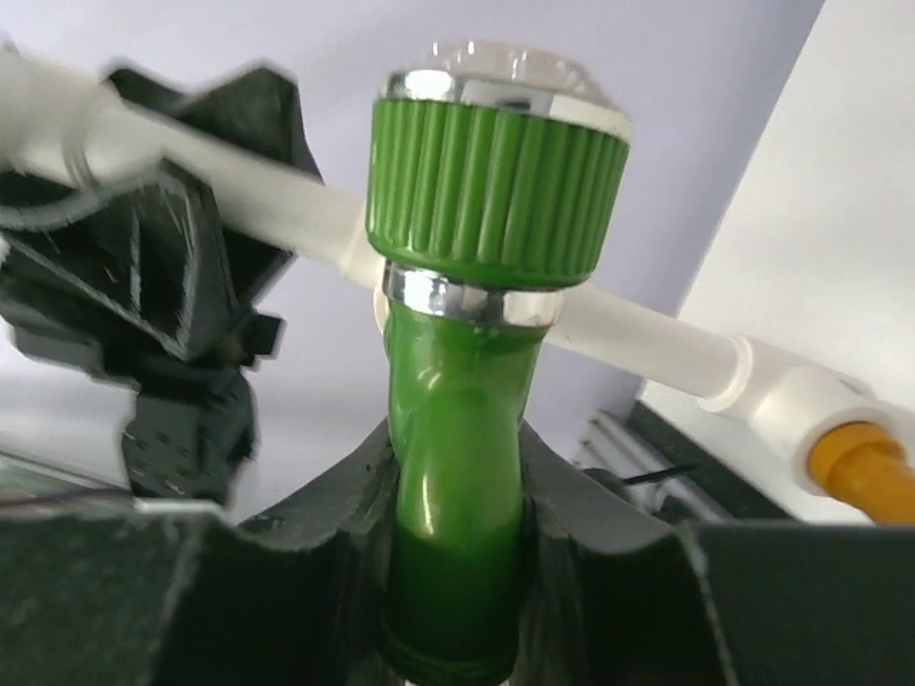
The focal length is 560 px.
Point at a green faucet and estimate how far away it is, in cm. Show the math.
Pixel: (501, 149)
Edges: (384, 648), (519, 47)
Size in pixels = √((519 - 384)² + (648 - 47)²) = 616 px
Actual size ≈ 9.2 cm
Distance = focal length × actual size / size in pixels = 560 × 9.2 / 616 = 8.4 cm
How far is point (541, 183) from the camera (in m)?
0.08
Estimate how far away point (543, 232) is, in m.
0.08
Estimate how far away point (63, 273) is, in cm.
19.9
